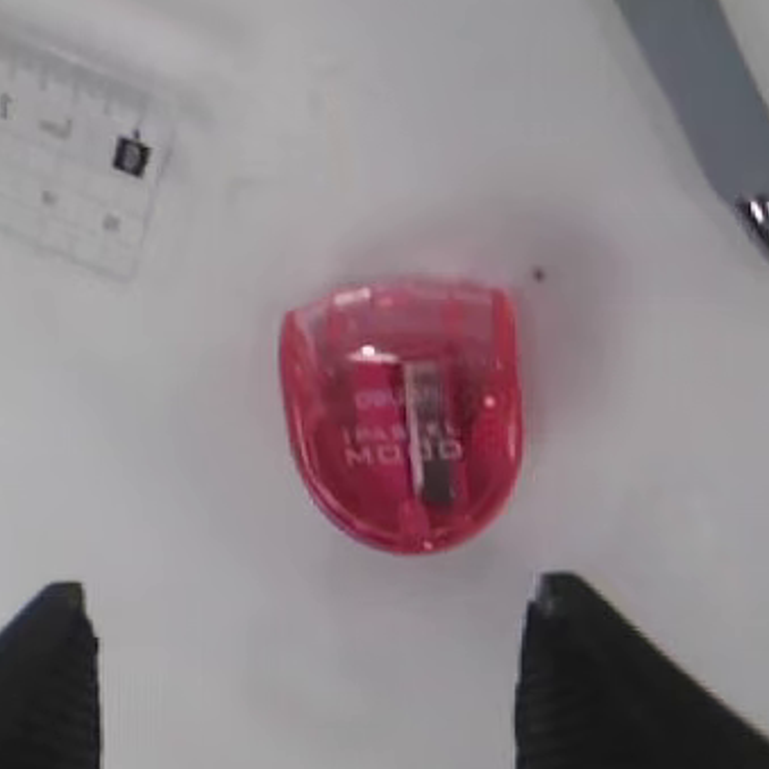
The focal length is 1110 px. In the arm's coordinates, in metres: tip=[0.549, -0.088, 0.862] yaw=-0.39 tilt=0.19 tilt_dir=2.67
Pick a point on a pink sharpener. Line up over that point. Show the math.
Pink sharpener: pixel (404, 413)
Spot straight below the gripper: (362, 405)
Offset right in the image ≈ 0.007 m
Offset up in the image ≈ 0.000 m
Image right, in the arm's axes = (cos(yaw), sin(yaw)) = (cos(-0.39), sin(-0.39)) = (0.925, -0.380)
Image up, in the arm's axes = (-sin(yaw), cos(yaw)) = (0.380, 0.925)
Move = offset right * image right + offset up * image up = 0.007 * (0.925, -0.380) + 0.000 * (0.380, 0.925) = (0.006, -0.003) m
Target = tip + move = (0.549, -0.088) + (0.006, -0.003) = (0.555, -0.091) m
Length of the move = sqrt(0.006^2 + (-0.003)^2) = 0.007 m
Already lined up (within 0.02 m)? 0.007 < 0.02, so yes
